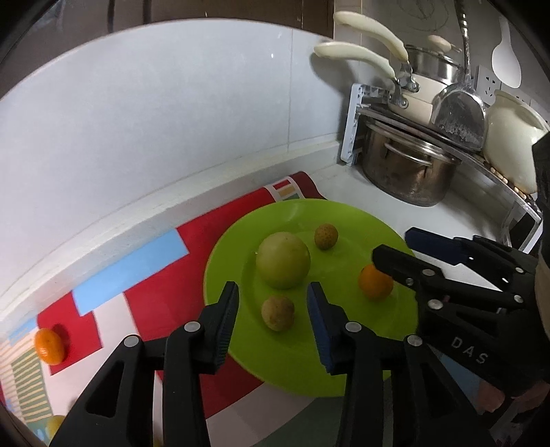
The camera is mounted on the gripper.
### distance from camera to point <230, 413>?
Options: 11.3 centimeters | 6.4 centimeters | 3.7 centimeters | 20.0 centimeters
11.3 centimeters

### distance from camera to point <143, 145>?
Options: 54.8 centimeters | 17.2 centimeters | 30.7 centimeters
17.2 centimeters

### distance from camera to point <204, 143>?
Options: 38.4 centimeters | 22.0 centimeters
22.0 centimeters

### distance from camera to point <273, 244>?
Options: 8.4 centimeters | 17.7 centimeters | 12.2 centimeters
17.7 centimeters

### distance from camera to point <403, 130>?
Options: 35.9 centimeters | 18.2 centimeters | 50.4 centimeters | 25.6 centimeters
25.6 centimeters

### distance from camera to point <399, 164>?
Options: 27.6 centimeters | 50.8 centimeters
27.6 centimeters

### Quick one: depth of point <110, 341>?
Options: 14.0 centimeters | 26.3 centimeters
14.0 centimeters

